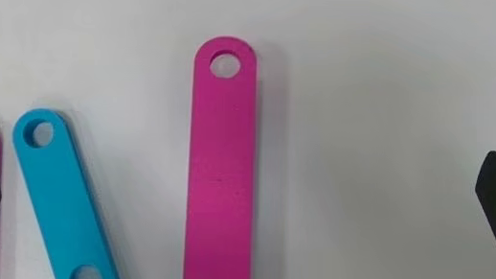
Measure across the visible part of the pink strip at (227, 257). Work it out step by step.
Real size ≈ 1.9 cm
Endpoints: (185, 255), (251, 259)
Apparent size = √((251 − 185)² + (259 − 255)²) = 66 px
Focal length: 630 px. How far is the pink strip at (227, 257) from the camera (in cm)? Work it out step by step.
Distance from the camera = focal length × real size / apparent size = 630 × 1.9 / 66 = 18.1 cm
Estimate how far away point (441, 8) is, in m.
0.203
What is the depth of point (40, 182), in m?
0.199
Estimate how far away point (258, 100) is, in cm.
20.3
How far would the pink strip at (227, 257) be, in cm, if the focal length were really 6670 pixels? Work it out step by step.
Distance from the camera = focal length × real size / apparent size = 6670 × 1.9 / 66 = 192.0 cm
